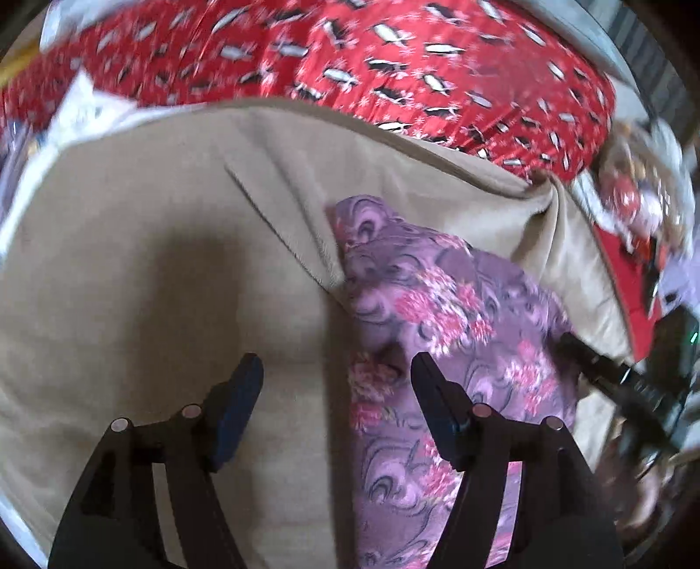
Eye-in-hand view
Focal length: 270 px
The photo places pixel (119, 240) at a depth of 16.6 centimeters.
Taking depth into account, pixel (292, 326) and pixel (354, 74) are 36.6 centimeters apart.
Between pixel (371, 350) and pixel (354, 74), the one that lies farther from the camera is pixel (354, 74).
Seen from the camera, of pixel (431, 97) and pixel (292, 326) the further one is pixel (431, 97).
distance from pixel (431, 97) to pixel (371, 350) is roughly 40.8 centimeters
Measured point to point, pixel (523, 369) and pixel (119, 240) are 32.5 centimeters apart.
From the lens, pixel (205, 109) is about 24.1 centimeters away.
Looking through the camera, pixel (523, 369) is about 14.9 centimeters away.
